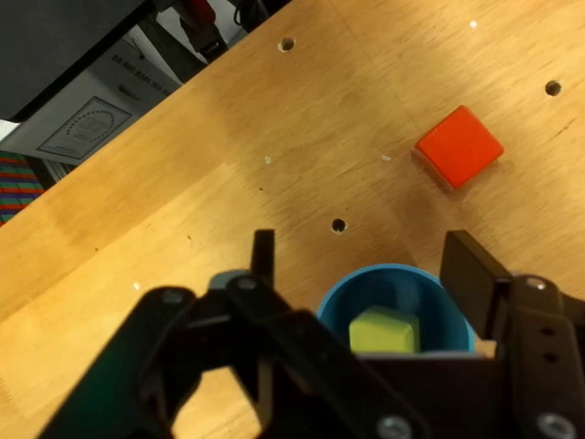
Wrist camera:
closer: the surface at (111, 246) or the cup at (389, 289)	the cup at (389, 289)
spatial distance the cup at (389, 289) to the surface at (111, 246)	22.0 centimeters
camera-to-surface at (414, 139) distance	30.7 centimeters
